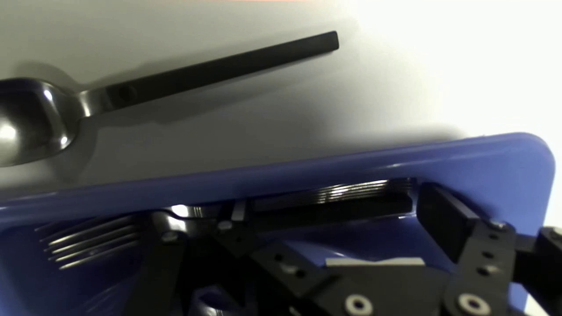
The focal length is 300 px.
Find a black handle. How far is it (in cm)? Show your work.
Position in the image: (145, 89)
Opposite edges: (109, 98), (338, 41)
Size in pixels = √((338 − 109)² + (98 − 41)²) = 236 px
Physical size ≈ 11.6 cm
Distance from the camera = focal length × physical size ÷ size in pixels = 300 × 11.6 ÷ 236 = 14.7 cm
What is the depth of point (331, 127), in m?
0.17
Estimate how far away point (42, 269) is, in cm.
15.4
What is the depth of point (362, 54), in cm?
15.4
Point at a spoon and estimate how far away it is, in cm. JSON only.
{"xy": [44, 111], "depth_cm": 14.4}
